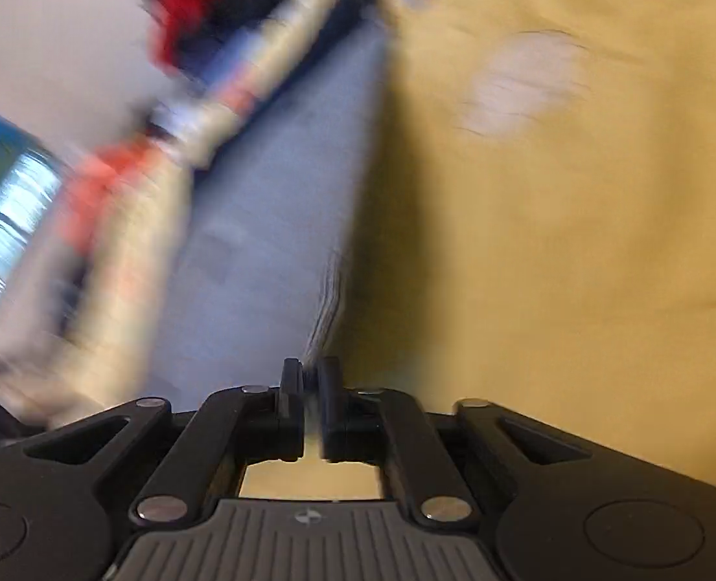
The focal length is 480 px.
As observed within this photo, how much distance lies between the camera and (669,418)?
96 mm

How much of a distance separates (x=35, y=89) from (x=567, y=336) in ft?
11.50

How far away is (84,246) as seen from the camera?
129.7 cm

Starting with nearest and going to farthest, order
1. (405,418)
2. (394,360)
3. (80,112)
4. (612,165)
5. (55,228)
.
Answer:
(405,418)
(612,165)
(394,360)
(55,228)
(80,112)

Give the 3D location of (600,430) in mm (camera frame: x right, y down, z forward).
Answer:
(64, 37, 112)

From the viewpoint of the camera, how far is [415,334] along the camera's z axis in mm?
185

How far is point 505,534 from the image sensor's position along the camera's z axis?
0.179 ft

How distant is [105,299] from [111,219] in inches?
12.62

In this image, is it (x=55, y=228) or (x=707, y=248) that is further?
(x=55, y=228)

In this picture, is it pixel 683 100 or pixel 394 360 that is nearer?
pixel 683 100

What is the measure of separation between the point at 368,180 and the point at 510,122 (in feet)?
0.33

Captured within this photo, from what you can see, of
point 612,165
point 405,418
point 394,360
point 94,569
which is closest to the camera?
point 94,569

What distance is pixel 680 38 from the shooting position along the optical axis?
0.12 metres

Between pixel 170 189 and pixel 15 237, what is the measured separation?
6.571 ft

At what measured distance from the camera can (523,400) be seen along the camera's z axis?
13.5 cm

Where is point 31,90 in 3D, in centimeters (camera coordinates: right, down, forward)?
(-216.0, -132.4, 247.3)

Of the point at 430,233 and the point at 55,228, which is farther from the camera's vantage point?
the point at 55,228

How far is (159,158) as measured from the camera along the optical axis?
1.15 m

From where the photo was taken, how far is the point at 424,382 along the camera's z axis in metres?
0.17

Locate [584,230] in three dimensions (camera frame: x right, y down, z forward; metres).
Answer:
(0.070, -0.017, 0.137)

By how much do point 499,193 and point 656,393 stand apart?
0.10 metres

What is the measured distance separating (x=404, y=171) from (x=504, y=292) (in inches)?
4.17

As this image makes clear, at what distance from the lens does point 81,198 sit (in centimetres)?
124.9
